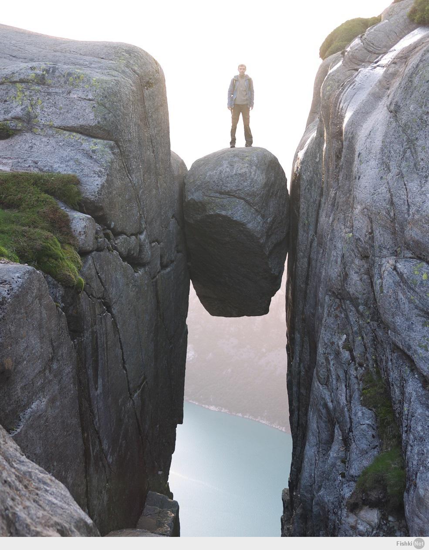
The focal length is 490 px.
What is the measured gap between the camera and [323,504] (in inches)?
488

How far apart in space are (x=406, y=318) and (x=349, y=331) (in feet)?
9.49

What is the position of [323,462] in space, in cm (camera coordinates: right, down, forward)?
(297, 511, 1342)

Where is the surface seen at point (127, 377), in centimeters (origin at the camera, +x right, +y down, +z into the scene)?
(-264, 311, 1491)

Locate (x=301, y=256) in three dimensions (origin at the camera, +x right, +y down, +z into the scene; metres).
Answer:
(3.48, -0.74, 19.67)

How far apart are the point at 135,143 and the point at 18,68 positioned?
4085 mm

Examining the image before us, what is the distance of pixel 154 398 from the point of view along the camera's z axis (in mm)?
18562

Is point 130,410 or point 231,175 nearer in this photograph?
point 130,410

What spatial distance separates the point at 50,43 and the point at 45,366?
13545 millimetres

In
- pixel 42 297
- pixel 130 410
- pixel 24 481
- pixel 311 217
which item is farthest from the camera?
pixel 311 217

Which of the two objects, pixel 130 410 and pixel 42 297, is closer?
pixel 42 297

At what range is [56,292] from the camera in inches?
416

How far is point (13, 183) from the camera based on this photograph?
1238 cm

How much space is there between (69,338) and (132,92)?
902cm

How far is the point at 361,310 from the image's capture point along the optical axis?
12.2 meters

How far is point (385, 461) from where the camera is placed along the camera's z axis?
32.4 ft

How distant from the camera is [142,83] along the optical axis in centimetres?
1719

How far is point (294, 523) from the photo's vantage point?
17219mm

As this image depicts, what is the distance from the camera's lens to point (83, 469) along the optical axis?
36.9 ft

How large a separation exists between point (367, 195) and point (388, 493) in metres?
6.64

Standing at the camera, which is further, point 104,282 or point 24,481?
point 104,282

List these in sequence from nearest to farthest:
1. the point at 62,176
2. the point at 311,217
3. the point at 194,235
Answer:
the point at 62,176
the point at 311,217
the point at 194,235

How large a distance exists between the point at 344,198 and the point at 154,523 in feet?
40.1
